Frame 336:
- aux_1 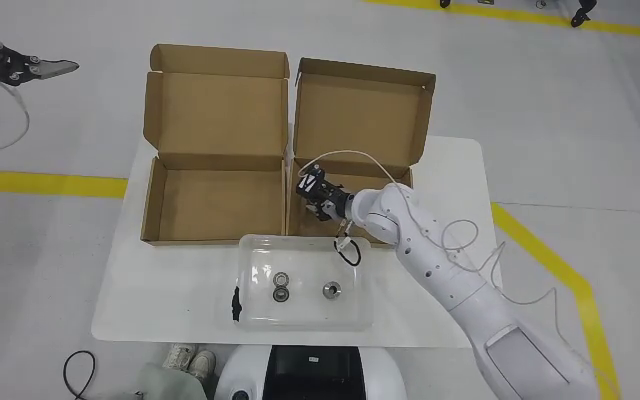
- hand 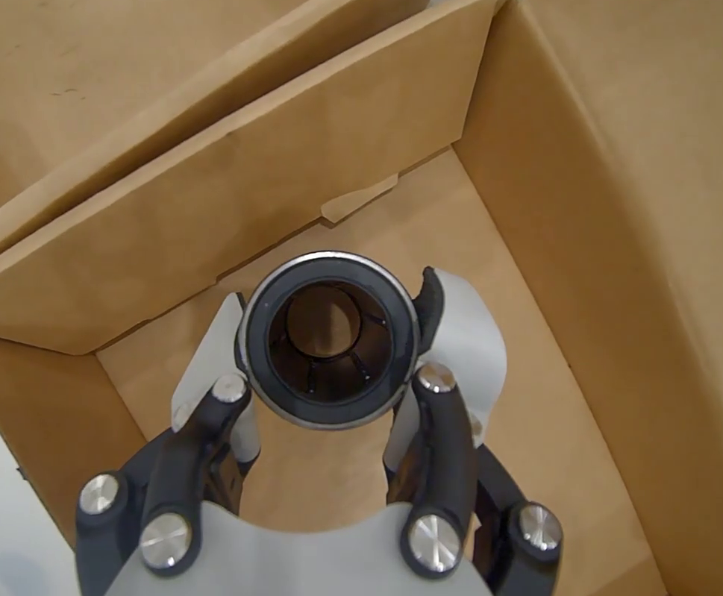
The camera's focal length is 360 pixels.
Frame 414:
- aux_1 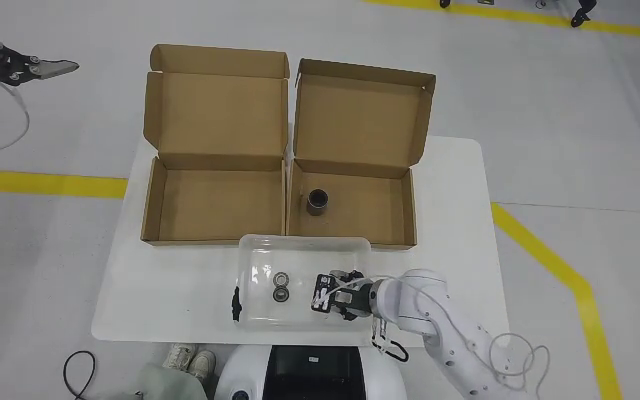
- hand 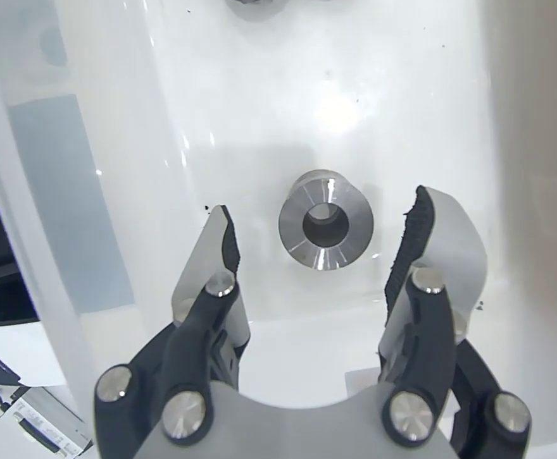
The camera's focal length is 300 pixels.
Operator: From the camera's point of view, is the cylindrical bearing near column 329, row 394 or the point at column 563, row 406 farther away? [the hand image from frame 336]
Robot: the point at column 563, row 406
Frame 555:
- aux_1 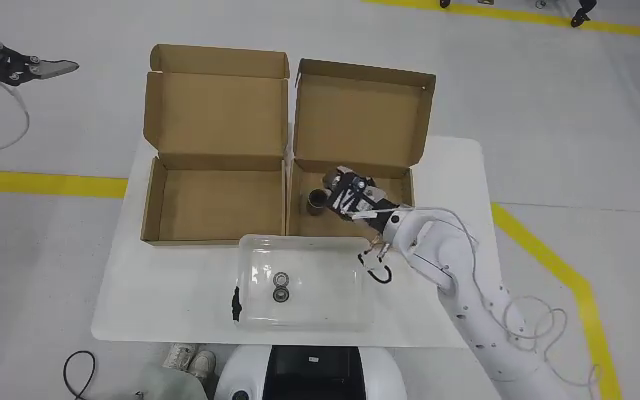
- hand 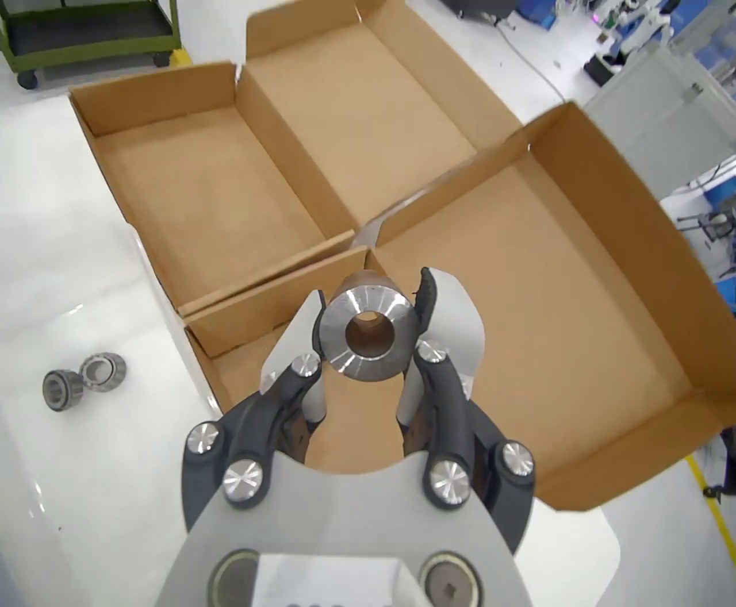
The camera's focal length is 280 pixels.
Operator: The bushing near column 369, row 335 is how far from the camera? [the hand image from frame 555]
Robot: 0.12 m
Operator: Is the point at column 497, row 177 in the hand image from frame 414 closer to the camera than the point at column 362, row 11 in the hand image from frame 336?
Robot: no
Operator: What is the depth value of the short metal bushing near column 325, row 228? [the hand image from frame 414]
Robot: 0.12 m
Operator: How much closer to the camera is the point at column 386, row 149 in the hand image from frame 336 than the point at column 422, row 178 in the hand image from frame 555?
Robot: 0.21 m
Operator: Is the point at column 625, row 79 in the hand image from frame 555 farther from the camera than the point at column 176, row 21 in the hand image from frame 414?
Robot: yes
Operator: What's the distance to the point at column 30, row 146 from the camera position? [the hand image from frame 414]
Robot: 0.18 m
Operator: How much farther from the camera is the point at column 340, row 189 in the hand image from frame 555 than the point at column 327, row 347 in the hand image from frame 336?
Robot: 0.17 m
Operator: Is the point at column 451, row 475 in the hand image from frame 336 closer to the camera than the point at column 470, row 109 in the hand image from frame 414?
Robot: yes
